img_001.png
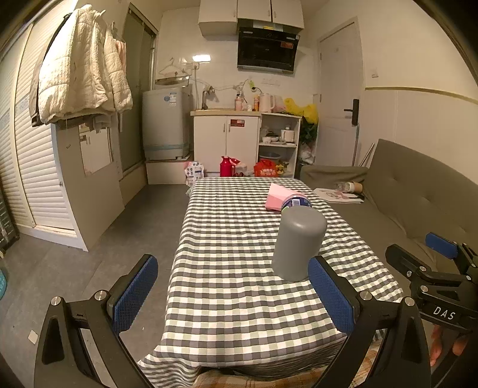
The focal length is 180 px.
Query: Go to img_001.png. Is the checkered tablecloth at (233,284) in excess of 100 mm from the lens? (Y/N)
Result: Y
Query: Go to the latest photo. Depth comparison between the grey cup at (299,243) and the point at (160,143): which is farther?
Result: point at (160,143)
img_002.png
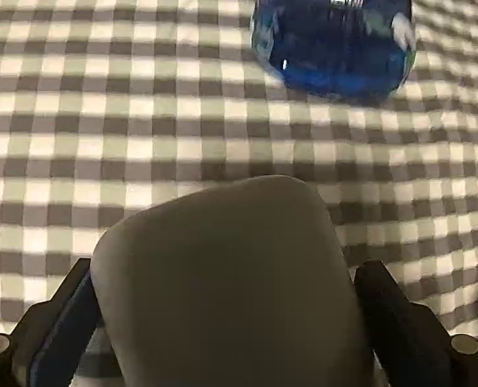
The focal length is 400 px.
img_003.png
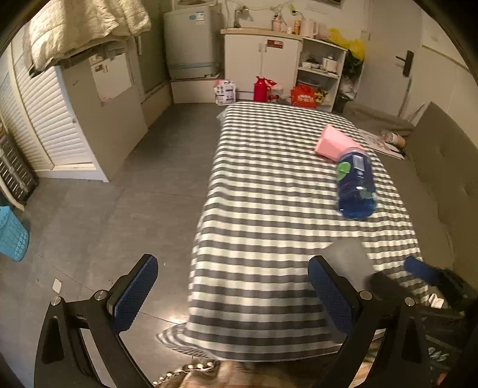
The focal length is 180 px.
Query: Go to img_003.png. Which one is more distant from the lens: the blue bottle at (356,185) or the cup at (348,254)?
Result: blue bottle
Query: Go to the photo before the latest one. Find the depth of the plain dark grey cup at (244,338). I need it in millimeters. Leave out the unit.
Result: 80
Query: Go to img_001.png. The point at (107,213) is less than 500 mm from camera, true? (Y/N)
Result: N
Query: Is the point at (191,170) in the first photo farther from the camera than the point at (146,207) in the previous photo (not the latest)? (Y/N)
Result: Y
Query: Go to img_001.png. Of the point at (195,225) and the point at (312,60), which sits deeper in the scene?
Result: point at (312,60)
